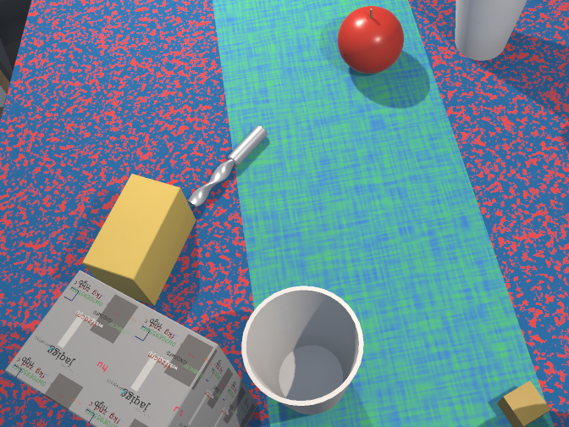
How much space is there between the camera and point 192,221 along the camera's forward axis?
56.2 cm

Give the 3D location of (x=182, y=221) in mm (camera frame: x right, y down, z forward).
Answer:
(-86, 7, 541)

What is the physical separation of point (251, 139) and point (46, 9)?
1.011 ft

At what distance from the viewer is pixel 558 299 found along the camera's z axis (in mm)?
502

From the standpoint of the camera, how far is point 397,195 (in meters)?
0.561

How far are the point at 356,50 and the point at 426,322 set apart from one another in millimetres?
256

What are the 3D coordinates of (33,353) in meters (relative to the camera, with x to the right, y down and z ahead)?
(-0.138, 0.077, 0.355)

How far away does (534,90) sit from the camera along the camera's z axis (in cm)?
60.0

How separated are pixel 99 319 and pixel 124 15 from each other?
17.38 inches

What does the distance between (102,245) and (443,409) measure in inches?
11.34

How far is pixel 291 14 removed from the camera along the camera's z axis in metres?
0.675

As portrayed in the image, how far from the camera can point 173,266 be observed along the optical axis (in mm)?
549

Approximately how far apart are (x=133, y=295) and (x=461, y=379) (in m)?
0.269

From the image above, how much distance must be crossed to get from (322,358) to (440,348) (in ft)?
0.305

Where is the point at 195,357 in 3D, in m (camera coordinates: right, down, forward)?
(-0.048, 0.077, 0.345)

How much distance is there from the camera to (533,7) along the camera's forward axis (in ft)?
2.128

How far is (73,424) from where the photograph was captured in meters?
0.495

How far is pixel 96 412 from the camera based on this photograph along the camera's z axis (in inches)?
13.23
